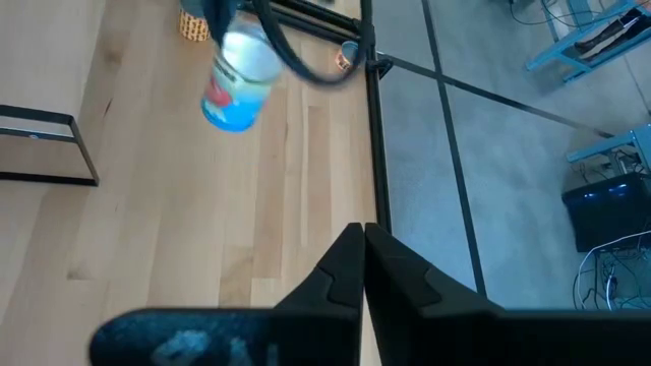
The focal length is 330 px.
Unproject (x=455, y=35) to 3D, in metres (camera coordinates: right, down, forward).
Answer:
(1.059, -1.187, 2.701)

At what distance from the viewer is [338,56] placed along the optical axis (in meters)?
0.742

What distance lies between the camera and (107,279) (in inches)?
16.91

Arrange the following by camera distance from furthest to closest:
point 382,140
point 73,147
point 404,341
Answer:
point 382,140 > point 73,147 > point 404,341

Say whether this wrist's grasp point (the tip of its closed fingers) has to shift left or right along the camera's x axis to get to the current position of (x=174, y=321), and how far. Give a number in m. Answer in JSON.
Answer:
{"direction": "left", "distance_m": 0.026}

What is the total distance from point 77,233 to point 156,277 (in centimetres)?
11.5

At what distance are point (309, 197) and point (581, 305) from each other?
2545 mm

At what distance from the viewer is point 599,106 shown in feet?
11.304

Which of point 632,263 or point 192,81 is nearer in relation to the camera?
point 192,81

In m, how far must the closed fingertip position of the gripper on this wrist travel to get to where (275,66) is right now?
0.273

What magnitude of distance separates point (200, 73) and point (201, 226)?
0.918 ft

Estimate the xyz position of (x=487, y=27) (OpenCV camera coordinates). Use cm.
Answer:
(147.2, -138.2, 299.0)

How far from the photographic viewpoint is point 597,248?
2.324 m

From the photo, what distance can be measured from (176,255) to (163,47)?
1.199ft

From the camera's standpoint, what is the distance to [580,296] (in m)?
2.256

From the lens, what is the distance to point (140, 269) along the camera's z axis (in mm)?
450

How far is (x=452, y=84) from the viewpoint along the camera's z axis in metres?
2.432

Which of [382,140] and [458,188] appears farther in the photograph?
[458,188]

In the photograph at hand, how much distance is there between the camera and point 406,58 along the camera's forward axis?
7.541 feet

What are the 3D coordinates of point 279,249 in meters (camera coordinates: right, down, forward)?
(-0.078, 0.116, 0.546)

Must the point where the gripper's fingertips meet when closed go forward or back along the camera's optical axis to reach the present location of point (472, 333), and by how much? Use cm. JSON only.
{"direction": "back", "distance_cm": 7.0}

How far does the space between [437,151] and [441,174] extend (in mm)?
153

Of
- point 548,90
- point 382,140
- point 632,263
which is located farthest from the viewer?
point 548,90

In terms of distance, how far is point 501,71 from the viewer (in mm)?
2837

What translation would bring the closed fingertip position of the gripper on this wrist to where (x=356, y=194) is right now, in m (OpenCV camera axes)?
(0.048, 0.012, 0.543)

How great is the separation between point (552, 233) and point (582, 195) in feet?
1.351

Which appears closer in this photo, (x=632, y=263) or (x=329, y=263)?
(x=329, y=263)
